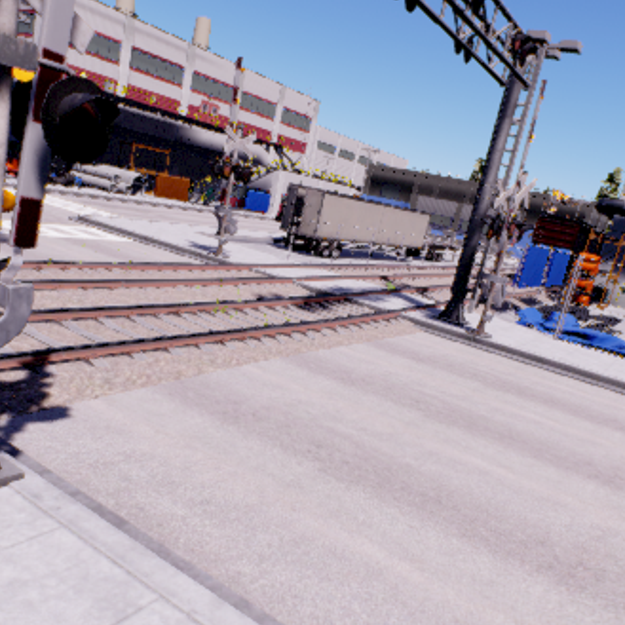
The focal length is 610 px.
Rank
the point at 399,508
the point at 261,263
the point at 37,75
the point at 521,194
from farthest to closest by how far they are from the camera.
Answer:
the point at 261,263
the point at 521,194
the point at 399,508
the point at 37,75

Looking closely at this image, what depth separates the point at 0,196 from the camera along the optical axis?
5.23 m

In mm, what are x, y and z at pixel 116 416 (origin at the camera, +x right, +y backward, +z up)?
(-2753, -8403, -1486)

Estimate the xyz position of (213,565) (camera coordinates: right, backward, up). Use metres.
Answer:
(-0.94, -5.62, -2.41)

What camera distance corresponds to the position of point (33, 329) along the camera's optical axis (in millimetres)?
10986

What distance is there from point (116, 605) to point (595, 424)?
37.9 feet

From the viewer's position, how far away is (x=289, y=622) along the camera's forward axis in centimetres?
507

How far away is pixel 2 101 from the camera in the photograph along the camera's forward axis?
505 cm

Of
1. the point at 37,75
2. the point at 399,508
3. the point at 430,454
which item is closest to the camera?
the point at 37,75

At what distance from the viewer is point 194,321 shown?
14172 millimetres

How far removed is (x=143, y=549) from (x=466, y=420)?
775cm

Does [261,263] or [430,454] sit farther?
[261,263]

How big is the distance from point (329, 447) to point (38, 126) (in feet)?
18.8

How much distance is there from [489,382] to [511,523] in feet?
24.1

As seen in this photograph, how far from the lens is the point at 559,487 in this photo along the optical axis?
9.29m

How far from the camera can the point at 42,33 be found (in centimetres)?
526

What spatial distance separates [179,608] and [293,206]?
108 ft

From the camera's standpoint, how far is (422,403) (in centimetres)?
1203

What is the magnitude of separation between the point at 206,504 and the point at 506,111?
56.5ft

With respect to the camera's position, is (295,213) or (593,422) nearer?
(593,422)

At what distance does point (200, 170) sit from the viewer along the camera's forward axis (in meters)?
67.8

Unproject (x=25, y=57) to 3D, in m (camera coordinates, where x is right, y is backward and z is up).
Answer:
(-2.34, -5.03, 2.06)

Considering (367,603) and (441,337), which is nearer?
(367,603)
